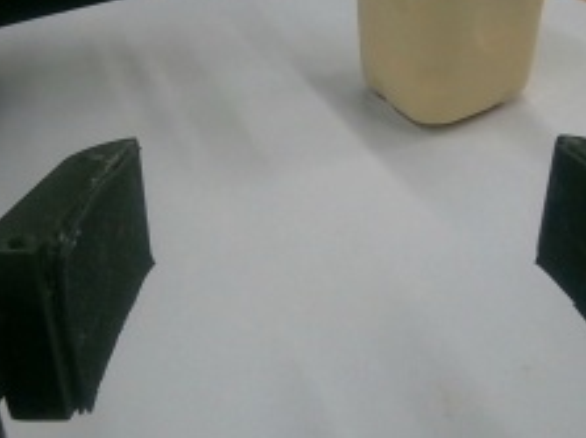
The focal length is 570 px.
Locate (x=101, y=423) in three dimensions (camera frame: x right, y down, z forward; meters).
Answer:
(-0.071, 0.076, 0.216)

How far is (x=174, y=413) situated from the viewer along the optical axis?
0.709 feet

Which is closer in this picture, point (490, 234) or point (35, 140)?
point (490, 234)

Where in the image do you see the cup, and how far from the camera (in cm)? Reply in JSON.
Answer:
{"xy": [450, 1], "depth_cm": 27.2}

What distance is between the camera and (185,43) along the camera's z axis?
45.4 centimetres

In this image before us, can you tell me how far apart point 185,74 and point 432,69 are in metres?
0.193

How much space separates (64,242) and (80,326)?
12mm

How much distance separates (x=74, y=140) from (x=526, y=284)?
0.914 ft

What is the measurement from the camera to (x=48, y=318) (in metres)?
0.071

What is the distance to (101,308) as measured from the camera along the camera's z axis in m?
0.084

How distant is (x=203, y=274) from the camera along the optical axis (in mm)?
266

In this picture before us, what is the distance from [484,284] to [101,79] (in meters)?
0.314

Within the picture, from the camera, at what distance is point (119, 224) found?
9.0 cm

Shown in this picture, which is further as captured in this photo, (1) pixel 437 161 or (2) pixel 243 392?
(1) pixel 437 161

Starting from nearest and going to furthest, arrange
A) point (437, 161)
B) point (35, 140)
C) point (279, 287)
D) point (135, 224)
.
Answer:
point (135, 224) → point (279, 287) → point (437, 161) → point (35, 140)

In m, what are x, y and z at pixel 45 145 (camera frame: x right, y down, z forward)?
(-0.156, -0.047, 0.362)

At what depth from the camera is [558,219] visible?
98mm

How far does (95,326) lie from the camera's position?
0.082 m
